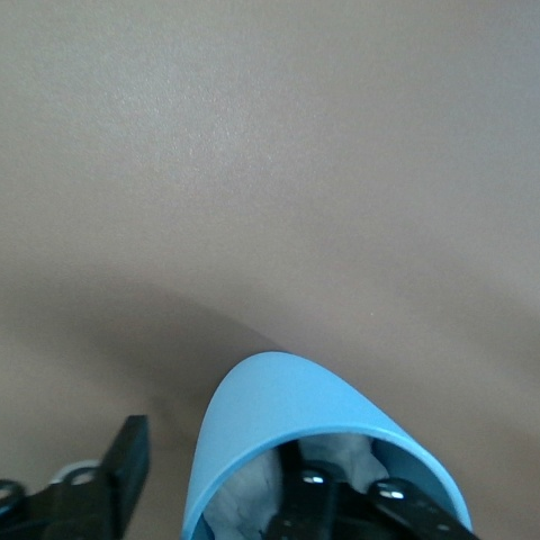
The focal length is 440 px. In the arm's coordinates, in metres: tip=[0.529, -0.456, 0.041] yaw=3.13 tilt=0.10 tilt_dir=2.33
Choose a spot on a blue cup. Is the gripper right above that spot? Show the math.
Blue cup: pixel (276, 398)
Spot straight below the gripper: (209, 433)
Offset right in the image ≈ 0.024 m
Offset up in the image ≈ 0.023 m
Image right, in the arm's axes = (cos(yaw), sin(yaw)) = (cos(3.13), sin(3.13)) = (-1.000, 0.012)
Image up, in the arm's axes = (-sin(yaw), cos(yaw)) = (-0.012, -1.000)
Move = offset right · image right + offset up · image up = 0.024 · (-1.000, 0.012) + 0.023 · (-0.012, -1.000) = (-0.024, -0.023) m
New position = tip + move = (0.529, -0.456) + (-0.024, -0.023) = (0.505, -0.479) m
Distance to move = √((-0.024)² + (-0.023)²) = 0.033 m
Lined up (within 0.02 m)? 0.033 ≥ 0.02, so no
